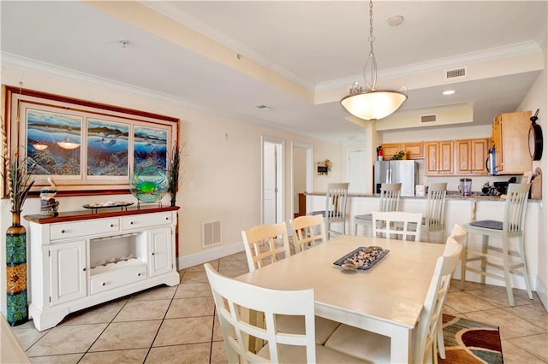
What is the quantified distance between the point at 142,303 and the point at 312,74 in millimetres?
3254

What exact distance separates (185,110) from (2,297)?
2.78m

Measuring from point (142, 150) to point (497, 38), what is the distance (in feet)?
13.0

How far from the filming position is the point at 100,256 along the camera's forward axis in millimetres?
3086

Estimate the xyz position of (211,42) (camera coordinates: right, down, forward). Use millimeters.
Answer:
(-571, -1269, 2598)

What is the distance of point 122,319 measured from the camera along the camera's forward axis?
2.59m

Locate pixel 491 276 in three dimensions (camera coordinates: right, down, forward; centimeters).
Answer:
(227, 98, 298)

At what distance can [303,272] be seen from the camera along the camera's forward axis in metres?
1.63

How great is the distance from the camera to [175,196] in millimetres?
3855

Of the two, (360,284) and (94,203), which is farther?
(94,203)

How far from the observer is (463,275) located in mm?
3199

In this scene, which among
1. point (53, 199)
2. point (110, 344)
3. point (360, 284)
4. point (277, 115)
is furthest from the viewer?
point (277, 115)

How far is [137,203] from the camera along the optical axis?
138 inches

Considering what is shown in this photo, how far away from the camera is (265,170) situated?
6.43 metres

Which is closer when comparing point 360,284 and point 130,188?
point 360,284

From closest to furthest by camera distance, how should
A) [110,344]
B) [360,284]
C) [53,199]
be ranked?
[360,284]
[110,344]
[53,199]

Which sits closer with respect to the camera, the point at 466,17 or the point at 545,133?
the point at 466,17

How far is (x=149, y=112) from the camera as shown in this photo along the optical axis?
3611mm

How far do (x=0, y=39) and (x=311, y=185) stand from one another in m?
5.70

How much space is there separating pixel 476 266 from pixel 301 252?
2768mm

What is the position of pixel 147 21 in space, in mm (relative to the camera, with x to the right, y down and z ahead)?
(-939, -1193, 2129)

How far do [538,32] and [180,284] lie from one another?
4.45m

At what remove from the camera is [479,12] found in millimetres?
2322
